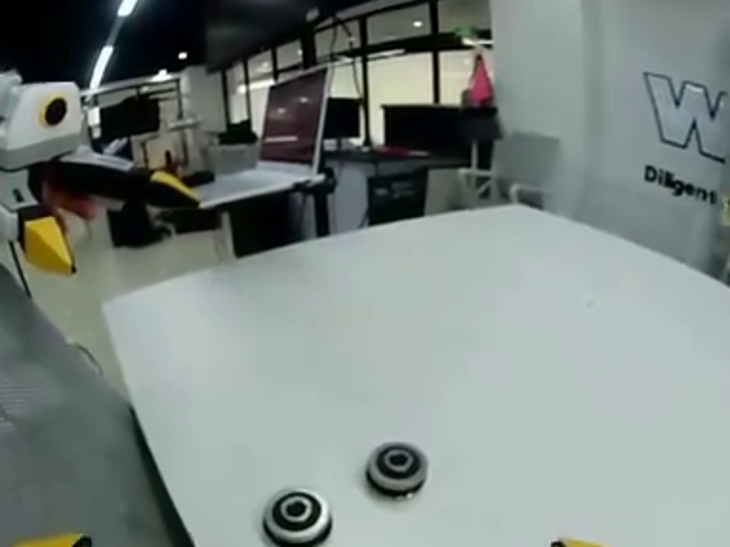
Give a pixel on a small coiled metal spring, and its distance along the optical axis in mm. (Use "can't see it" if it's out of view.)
can't see it
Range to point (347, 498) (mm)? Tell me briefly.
Approximately 241mm.
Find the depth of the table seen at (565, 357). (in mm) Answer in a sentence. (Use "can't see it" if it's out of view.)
Its depth is about 406mm.
